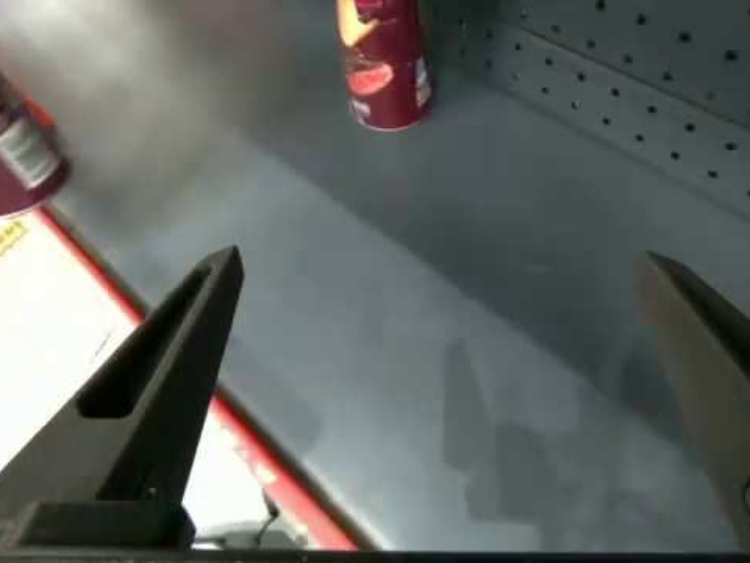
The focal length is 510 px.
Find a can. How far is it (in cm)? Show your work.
Location: (388, 80)
Endpoints: (344, 69), (422, 55)
Apparent span = √((422 - 344)² + (69 - 55)²) = 79 px
Actual span ≈ 5.7 cm
Distance = focal length · actual span / apparent span = 510 · 5.7 / 79 = 36.8 cm
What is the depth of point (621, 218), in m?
0.35
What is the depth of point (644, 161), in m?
0.37
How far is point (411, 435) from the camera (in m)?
0.29
